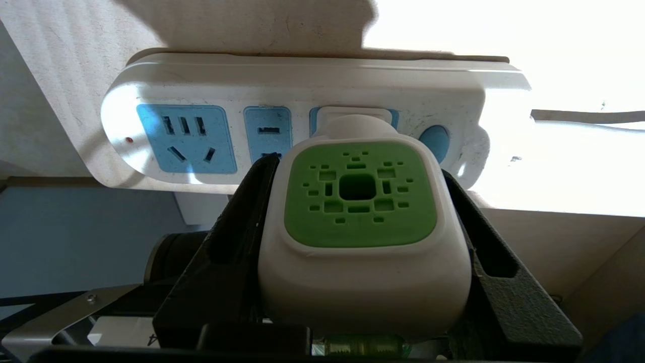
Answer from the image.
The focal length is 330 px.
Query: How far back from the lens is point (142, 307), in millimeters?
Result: 356 mm
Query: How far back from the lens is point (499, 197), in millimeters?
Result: 181 mm
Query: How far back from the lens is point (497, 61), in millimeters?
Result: 129 mm
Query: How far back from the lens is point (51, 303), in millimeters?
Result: 367 mm
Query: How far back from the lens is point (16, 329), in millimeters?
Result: 345 mm
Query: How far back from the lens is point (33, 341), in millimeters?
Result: 338 mm
